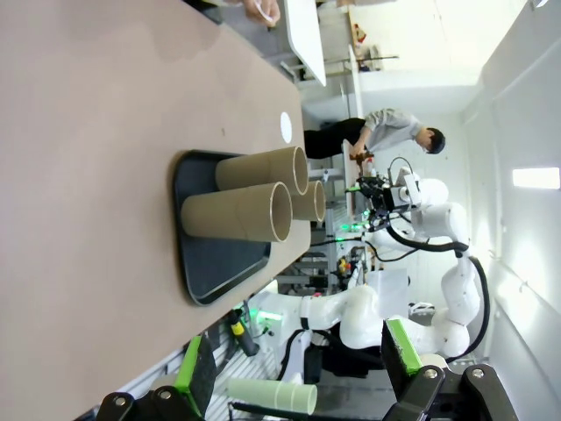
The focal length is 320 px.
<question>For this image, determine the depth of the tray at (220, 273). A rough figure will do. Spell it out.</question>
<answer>Two feet</answer>
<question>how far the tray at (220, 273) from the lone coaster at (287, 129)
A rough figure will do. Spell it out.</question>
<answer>Two feet</answer>
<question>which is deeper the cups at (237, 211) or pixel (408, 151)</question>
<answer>Pixel (408, 151)</answer>
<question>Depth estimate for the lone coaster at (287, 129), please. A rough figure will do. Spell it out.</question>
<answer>Three feet</answer>
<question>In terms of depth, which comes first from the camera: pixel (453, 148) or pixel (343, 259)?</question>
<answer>Pixel (343, 259)</answer>
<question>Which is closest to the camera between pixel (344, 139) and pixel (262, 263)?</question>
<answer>Pixel (262, 263)</answer>
